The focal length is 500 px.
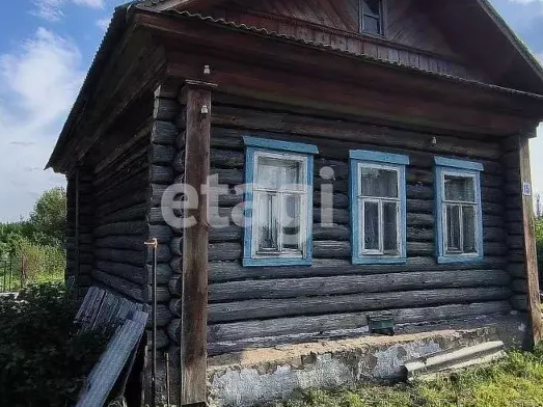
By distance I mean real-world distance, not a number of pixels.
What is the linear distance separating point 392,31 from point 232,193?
380cm

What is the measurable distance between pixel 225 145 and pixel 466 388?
13.2 ft

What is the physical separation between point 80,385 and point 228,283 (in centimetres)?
182

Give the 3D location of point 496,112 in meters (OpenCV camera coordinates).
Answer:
(3.33, -1.36, 7.51)

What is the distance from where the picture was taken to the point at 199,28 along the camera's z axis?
480cm

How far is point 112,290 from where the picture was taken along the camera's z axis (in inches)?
298

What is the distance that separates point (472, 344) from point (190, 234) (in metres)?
4.50

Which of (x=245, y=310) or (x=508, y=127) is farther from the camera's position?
(x=508, y=127)

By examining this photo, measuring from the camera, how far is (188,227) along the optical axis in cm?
490

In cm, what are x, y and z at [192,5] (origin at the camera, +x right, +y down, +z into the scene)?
(-88, -220, 543)

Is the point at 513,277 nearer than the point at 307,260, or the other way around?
the point at 307,260

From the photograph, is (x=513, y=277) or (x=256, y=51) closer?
(x=256, y=51)

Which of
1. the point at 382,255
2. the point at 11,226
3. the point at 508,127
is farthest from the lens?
the point at 11,226

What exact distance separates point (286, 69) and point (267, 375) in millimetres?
3368

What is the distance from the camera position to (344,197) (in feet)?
20.4

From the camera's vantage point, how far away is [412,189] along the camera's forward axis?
6911 mm

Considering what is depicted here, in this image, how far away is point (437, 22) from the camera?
7796 mm

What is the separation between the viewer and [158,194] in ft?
16.3

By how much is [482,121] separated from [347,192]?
8.75ft

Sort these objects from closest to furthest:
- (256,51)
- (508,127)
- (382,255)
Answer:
(256,51)
(382,255)
(508,127)

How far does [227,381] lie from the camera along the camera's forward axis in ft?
16.6

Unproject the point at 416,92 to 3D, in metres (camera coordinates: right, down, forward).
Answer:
(1.91, -1.47, 6.63)

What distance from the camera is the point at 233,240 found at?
5.41 metres
